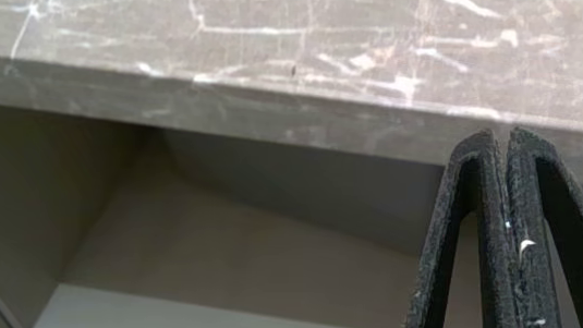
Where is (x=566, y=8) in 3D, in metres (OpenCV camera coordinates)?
(0.151, -0.087, 0.369)

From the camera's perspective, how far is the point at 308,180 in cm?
74.3

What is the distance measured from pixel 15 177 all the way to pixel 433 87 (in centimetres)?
48.8

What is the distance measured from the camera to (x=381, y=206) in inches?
28.43

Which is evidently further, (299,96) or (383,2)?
(383,2)

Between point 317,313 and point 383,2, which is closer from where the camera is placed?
point 383,2

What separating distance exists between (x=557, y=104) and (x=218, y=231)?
556 millimetres

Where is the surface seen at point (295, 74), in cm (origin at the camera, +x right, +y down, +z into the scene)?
(0.4, -4.3, 34.8)

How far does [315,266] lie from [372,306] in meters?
0.081

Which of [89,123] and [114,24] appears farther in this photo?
[89,123]

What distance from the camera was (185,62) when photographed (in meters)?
0.361

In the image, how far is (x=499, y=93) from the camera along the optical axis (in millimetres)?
325

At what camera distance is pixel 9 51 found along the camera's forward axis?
0.381 meters

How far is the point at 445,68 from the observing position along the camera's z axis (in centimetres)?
34.2

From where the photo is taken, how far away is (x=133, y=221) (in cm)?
84.5

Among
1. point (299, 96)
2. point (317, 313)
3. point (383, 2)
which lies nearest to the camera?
point (299, 96)

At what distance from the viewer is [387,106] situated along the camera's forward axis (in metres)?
0.328

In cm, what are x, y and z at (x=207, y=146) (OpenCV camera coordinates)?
(-8.4, -1.9, 78.3)

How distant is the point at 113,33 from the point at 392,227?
16.84 inches

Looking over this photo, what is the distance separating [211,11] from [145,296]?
17.80 inches

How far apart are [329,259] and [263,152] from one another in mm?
141

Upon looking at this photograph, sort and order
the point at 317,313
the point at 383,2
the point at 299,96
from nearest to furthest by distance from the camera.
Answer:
the point at 299,96
the point at 383,2
the point at 317,313

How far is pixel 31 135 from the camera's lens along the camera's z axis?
2.351ft
